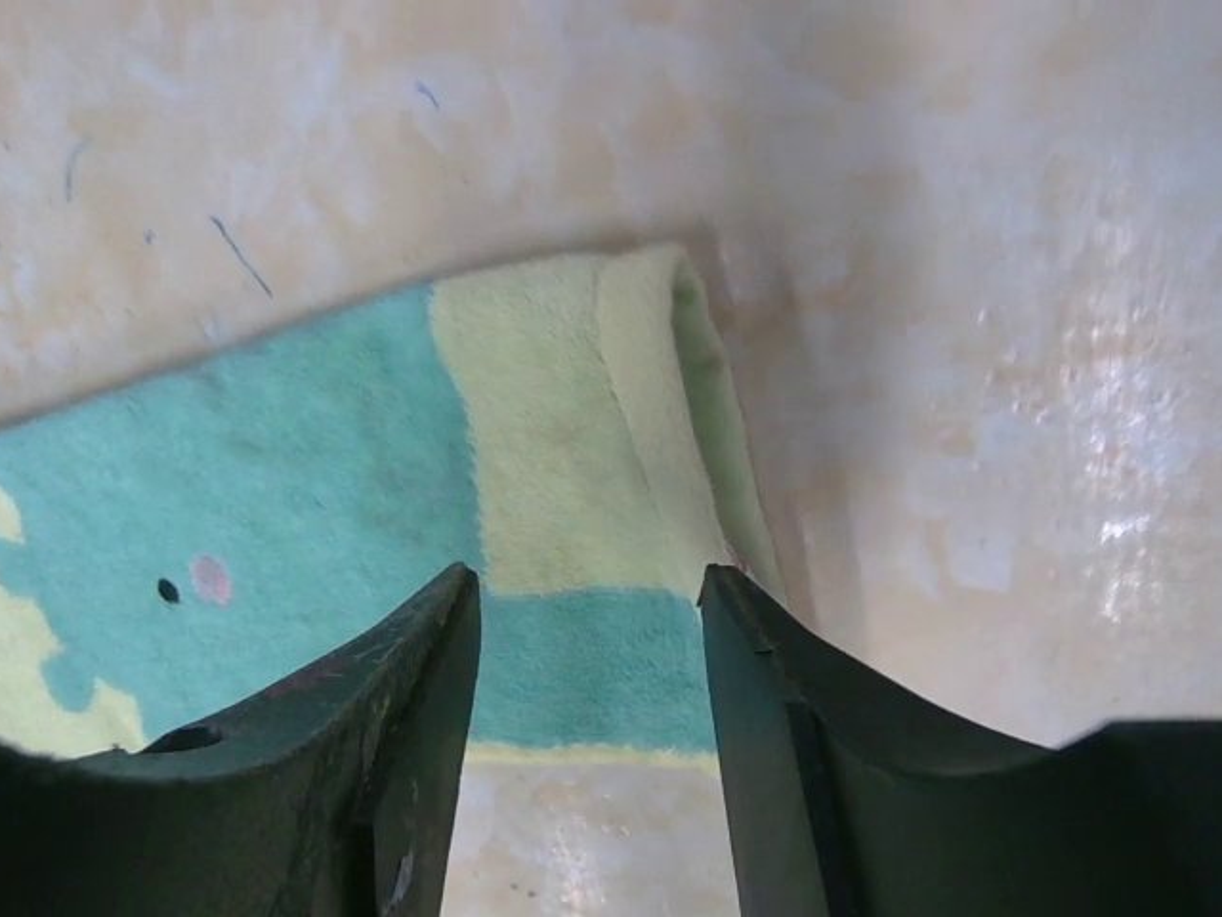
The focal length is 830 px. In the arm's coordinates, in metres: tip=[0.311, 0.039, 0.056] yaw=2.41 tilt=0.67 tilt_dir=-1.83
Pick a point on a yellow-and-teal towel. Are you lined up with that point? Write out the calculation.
Yellow-and-teal towel: pixel (90, 568)
Going straight down, the gripper lands at: (654, 514)
Error right in the picture ~ -0.180 m
Error up in the picture ~ -0.041 m
Picture right, in the arm's axes = (cos(yaw), sin(yaw)) = (cos(2.41), sin(2.41)) = (-0.744, 0.668)
Picture up, in the arm's axes = (-sin(yaw), cos(yaw)) = (-0.668, -0.744)
Move = error right * picture right + error up * picture up = -0.180 * (-0.744, 0.668) + (-0.041) * (-0.668, -0.744) = (0.161, -0.090) m
Target = tip + move = (0.311, 0.039) + (0.161, -0.090) = (0.472, -0.051) m
Distance to move = sqrt(0.161**2 + (-0.090)**2) = 0.184 m
Lined up (within 0.02 m)? 0.184 >= 0.02, so no
